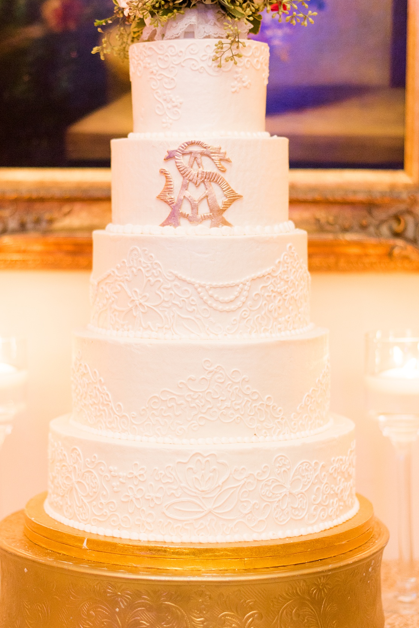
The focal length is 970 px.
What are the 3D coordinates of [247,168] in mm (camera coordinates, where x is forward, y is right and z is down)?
(2901, 115, -437)

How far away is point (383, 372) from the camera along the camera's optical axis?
11.6 ft

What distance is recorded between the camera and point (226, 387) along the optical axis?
2817 millimetres

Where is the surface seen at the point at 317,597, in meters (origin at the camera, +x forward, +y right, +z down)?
(2.78, 0.31, 0.81)

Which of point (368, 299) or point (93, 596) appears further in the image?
point (368, 299)

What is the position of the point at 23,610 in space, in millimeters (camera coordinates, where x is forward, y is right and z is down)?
(2914, -559, 892)

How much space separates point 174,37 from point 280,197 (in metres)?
0.58

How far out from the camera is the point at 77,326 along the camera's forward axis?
3904 mm

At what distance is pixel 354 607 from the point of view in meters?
2.90

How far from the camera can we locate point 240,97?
2.92 meters

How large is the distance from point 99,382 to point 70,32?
153cm

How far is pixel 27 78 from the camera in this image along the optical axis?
3765 millimetres

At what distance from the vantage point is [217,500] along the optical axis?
2777mm

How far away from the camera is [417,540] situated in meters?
4.12

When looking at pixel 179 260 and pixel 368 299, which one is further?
pixel 368 299

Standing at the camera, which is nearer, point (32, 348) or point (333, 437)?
point (333, 437)

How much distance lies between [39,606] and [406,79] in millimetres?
2397

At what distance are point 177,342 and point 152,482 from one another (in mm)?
409

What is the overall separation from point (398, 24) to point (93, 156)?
1.30 metres

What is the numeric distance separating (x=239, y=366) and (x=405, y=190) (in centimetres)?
141

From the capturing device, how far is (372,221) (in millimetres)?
3876
